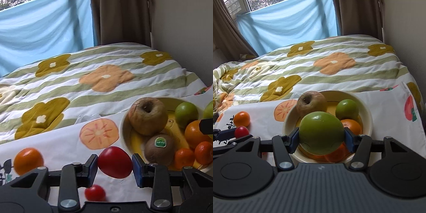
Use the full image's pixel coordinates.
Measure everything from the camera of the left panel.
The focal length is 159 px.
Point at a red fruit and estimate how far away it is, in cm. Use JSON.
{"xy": [115, 162], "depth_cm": 13.8}
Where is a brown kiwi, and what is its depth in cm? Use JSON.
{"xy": [159, 150], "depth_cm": 24.2}
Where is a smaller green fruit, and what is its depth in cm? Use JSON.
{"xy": [186, 112], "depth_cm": 29.1}
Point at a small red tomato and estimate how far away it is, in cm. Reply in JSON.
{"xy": [95, 192], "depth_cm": 22.0}
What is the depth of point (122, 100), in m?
0.712
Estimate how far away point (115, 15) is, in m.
1.176
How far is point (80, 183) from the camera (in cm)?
10.6
